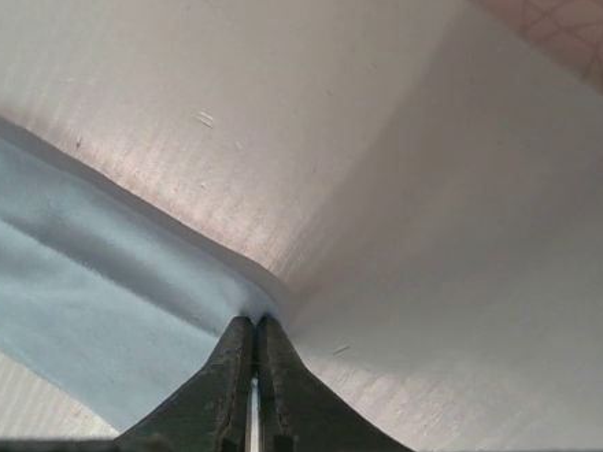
does the surface at (21,236) exceed 40 centimeters in distance from the camera
A. No
B. Yes
A. No
Tell me how far into the scene the surface at (178,308) sits, measured from the camera.
A. 15 centimeters
B. 23 centimeters
A. 15 centimeters
Does the surface at (113,176) sit beyond the 9 centimeters mark from the camera?
A. Yes
B. No
A. Yes
Distance, the surface at (140,136) to the surface at (389,41)?
A. 6 centimeters
B. 3 centimeters
A. 6 centimeters
Checking: how far is the surface at (202,132) from my camera right now?
A. 14 centimeters
B. 29 centimeters
A. 14 centimeters
